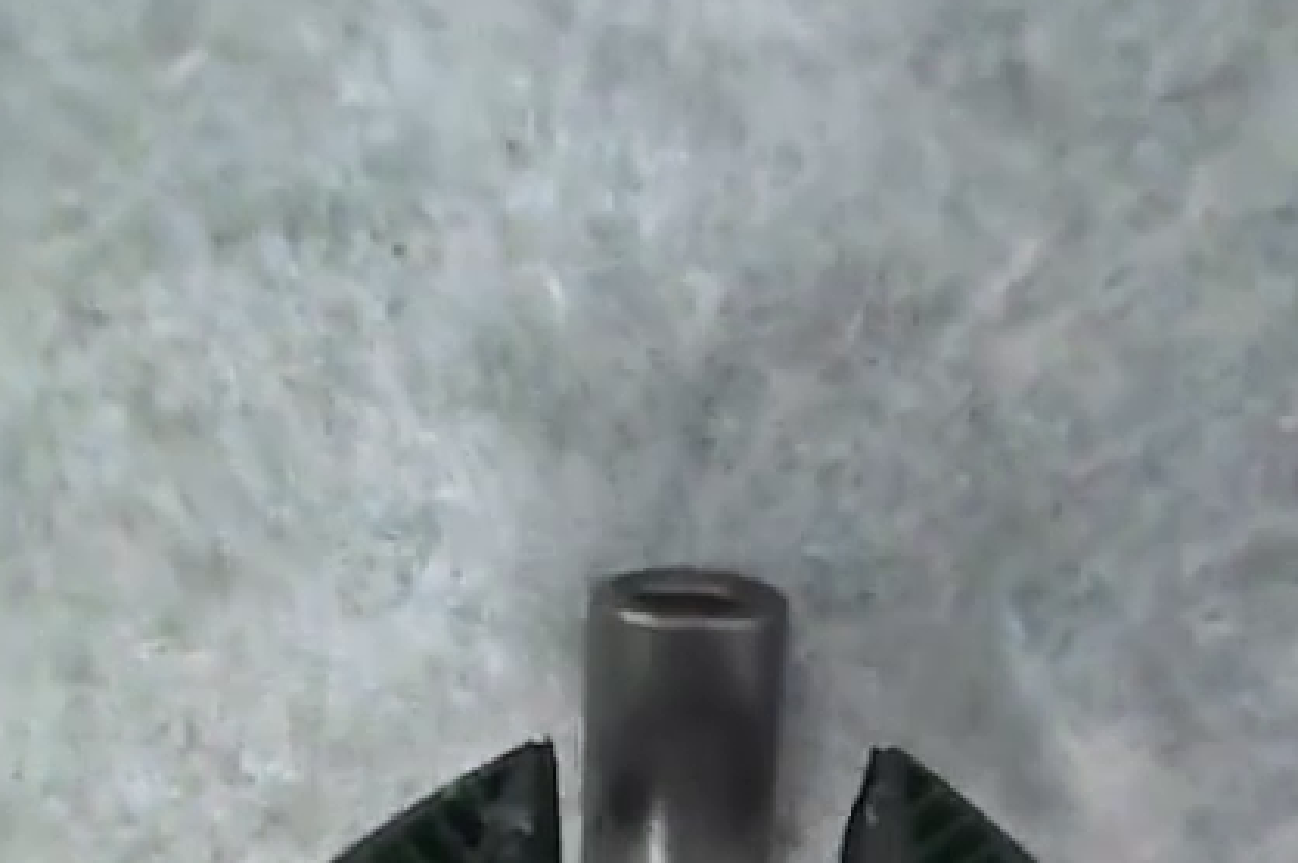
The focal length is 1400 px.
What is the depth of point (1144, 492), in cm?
12.7
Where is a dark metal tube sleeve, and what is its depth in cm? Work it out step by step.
Pixel: (681, 771)
Opposite edges: (582, 772), (775, 780)
Apparent size = sqrt((775 - 582)^2 + (780 - 772)^2) = 193 px
Physical size: about 1.7 cm
Depth = focal length * physical size / apparent size = 1400 * 1.7 / 193 = 12.3 cm
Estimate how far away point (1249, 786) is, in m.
0.132
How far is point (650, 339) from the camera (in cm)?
12.7
